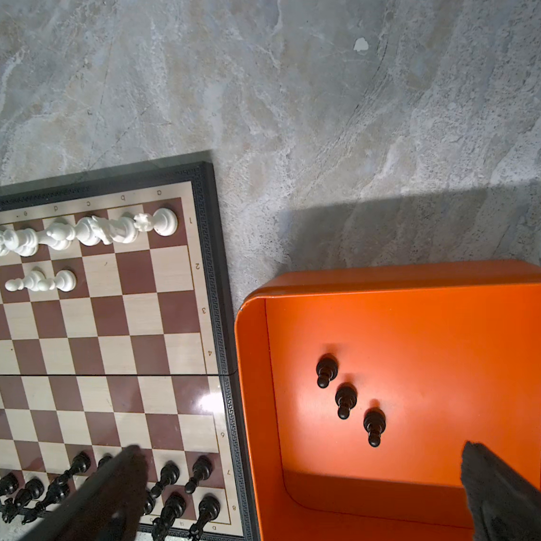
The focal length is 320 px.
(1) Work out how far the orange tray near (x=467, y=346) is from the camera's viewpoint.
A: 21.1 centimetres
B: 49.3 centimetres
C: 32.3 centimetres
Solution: A
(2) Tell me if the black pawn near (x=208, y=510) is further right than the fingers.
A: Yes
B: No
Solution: B
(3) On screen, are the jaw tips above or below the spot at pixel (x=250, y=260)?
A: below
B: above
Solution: A
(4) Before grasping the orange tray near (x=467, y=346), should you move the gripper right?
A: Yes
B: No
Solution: A
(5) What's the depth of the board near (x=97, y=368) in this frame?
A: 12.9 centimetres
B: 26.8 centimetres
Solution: B
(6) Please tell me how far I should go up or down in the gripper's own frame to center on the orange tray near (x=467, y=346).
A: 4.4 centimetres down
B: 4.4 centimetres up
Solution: A
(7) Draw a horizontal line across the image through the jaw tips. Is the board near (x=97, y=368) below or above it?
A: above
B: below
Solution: A
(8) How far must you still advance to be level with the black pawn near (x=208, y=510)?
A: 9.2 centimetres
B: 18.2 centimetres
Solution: A
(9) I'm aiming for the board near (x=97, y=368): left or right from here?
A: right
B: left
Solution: B
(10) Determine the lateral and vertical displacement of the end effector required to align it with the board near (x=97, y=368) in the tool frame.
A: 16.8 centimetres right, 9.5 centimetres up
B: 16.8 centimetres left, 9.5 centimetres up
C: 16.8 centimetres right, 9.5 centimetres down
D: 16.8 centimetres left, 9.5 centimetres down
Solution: D
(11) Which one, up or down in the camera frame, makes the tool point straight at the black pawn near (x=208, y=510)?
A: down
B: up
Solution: A
